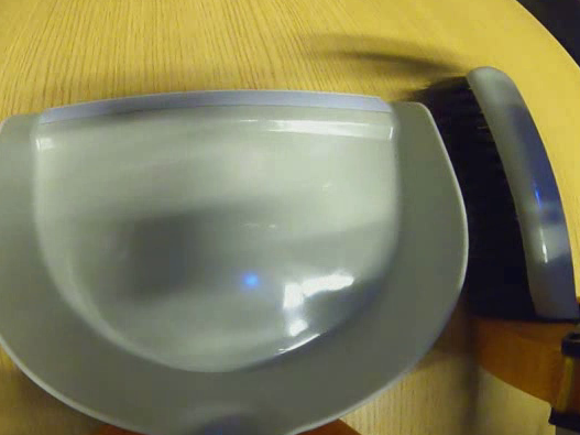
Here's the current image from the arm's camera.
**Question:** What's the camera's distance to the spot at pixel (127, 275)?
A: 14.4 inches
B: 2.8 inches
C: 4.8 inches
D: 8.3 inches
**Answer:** C

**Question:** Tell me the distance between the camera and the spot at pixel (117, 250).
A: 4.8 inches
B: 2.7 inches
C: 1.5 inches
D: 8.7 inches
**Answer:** A

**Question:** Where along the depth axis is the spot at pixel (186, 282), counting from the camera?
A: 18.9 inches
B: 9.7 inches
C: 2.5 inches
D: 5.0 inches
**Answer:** D

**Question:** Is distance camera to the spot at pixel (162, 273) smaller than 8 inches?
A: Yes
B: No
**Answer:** A

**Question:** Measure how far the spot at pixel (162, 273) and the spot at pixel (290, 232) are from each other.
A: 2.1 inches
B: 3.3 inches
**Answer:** A

